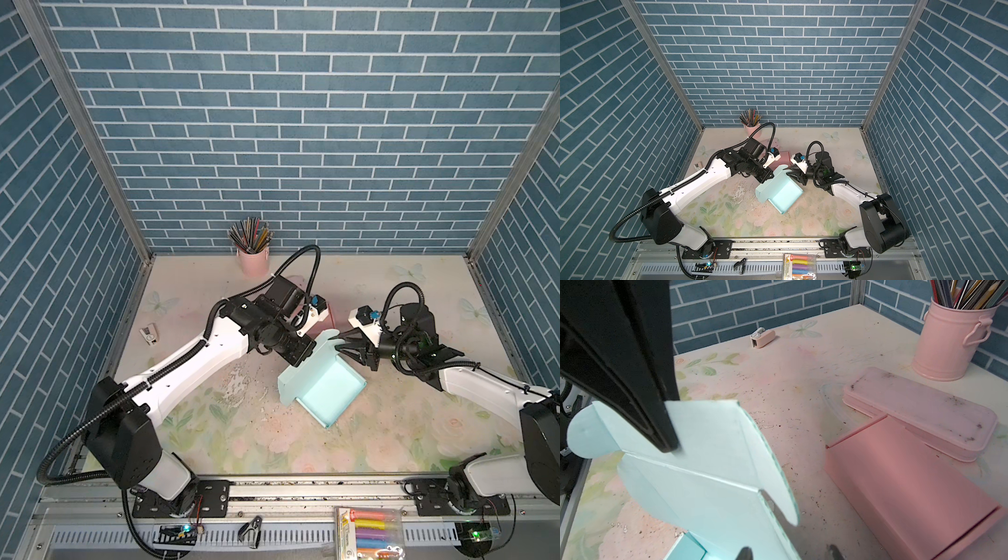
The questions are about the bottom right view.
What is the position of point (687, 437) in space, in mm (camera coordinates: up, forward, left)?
(-9, 110, 48)

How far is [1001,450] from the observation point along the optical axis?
30.1 cm

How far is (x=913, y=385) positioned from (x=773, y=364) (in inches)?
11.35

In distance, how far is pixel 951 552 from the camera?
0.619 ft

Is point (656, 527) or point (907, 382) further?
point (907, 382)

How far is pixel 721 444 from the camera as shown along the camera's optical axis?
0.318 ft

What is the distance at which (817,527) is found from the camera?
0.256m

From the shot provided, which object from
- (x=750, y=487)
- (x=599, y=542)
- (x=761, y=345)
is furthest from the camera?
(x=761, y=345)

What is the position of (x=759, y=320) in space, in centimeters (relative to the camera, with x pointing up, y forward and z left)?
(28.5, 70.4, 7.4)

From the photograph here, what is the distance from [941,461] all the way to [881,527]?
10.1cm

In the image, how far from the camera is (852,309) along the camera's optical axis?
2.247 feet

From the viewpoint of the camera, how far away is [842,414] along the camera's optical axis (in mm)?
382

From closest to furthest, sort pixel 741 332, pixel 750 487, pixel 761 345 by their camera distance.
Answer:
pixel 750 487 < pixel 761 345 < pixel 741 332

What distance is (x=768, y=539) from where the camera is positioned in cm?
11.4

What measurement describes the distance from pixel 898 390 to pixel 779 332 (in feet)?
1.255

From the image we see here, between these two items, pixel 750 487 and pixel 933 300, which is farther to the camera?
pixel 933 300

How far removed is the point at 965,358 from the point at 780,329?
435 millimetres

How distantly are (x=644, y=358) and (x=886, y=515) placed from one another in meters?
0.229

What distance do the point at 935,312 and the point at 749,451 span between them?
16.44 inches

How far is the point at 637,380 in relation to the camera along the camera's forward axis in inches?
3.77

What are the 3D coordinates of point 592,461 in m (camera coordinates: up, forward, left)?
(-0.066, 0.367, 0.316)

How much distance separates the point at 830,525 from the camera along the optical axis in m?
0.256

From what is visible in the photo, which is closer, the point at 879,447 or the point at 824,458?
the point at 879,447
